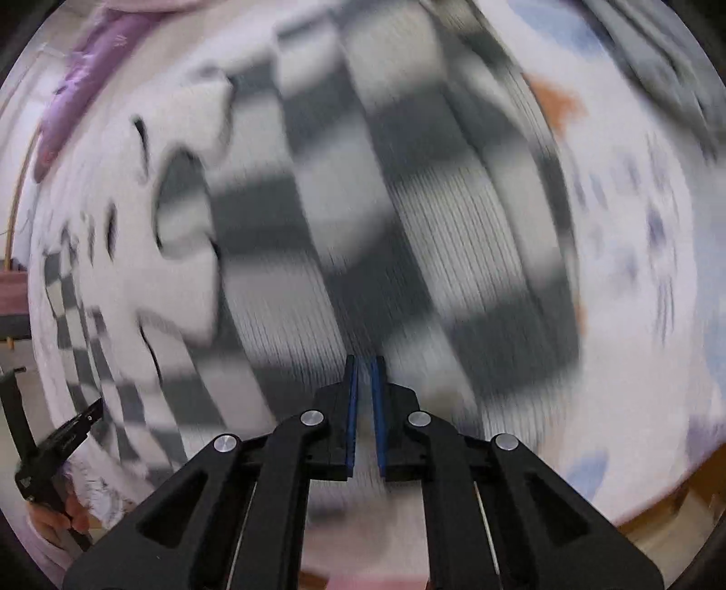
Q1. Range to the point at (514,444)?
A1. 6.1 cm

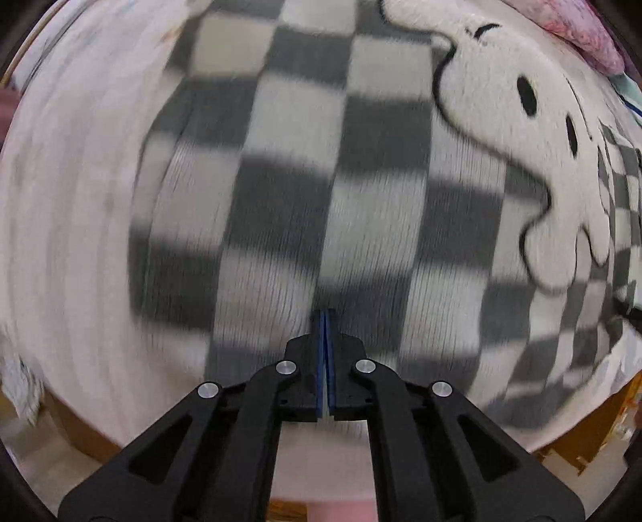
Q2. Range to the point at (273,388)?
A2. 7.1 cm

